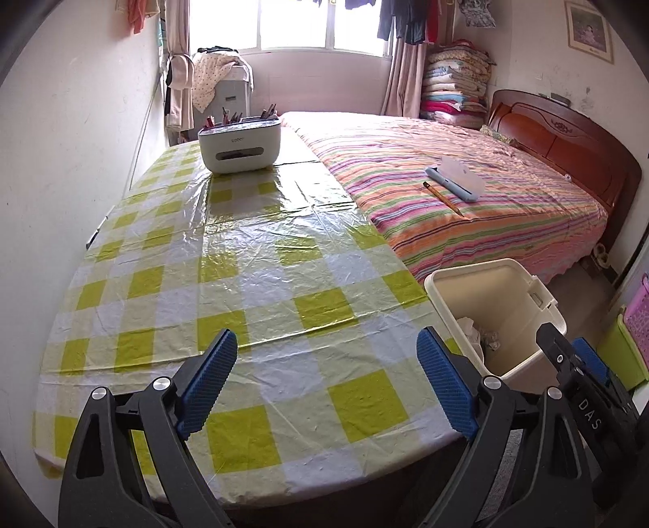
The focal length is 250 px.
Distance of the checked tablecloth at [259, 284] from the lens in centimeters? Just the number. 29.4
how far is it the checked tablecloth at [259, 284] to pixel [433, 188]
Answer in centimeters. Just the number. 42.8
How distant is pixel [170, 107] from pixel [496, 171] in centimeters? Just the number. 186.8
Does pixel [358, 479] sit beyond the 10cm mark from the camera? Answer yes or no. yes
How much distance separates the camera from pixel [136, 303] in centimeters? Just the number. 25.6
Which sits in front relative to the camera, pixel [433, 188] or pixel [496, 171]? pixel [433, 188]
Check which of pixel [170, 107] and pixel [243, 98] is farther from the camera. pixel [243, 98]
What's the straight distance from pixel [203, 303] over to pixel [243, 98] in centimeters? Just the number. 209.8
